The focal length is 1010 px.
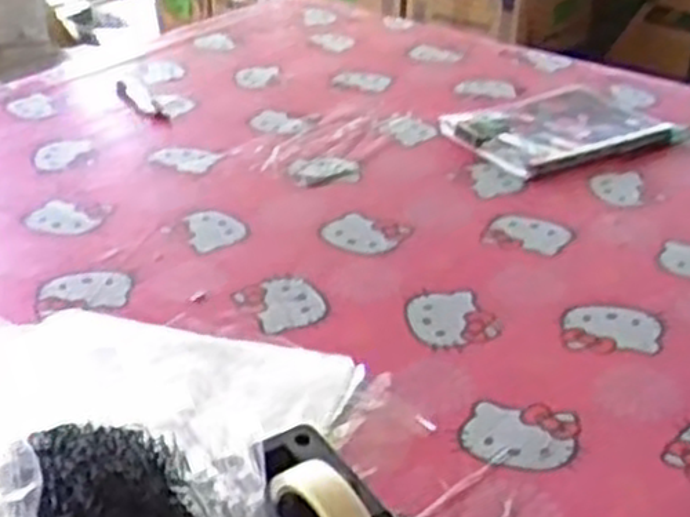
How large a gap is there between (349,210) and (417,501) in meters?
0.40

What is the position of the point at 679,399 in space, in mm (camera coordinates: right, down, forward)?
(247, 104, 749)

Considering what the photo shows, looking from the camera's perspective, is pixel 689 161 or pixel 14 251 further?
pixel 689 161

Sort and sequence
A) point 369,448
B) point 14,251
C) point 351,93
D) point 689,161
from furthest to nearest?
point 351,93
point 689,161
point 14,251
point 369,448

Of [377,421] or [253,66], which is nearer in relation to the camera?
[377,421]

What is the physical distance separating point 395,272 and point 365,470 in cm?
25.2

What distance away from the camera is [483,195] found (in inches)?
40.79

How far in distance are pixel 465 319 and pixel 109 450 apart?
385 mm

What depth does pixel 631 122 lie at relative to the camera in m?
1.18

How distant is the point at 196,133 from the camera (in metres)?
1.17

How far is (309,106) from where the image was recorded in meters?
1.25

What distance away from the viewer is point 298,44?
1.47 metres

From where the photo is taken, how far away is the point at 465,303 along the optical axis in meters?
0.86

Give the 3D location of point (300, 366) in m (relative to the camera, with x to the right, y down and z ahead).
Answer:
(-0.034, 0.081, 0.754)

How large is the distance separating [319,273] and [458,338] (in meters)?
0.15

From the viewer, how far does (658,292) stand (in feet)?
2.84

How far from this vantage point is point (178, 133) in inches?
46.07

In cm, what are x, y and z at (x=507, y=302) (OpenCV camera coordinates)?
(13.6, 3.7, 85.6)

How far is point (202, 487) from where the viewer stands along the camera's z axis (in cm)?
51.7

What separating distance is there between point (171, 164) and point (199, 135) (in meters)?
0.09

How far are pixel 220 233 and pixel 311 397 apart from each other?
0.914 feet

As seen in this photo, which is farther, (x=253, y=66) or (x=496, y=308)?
(x=253, y=66)

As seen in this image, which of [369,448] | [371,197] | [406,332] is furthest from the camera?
[371,197]
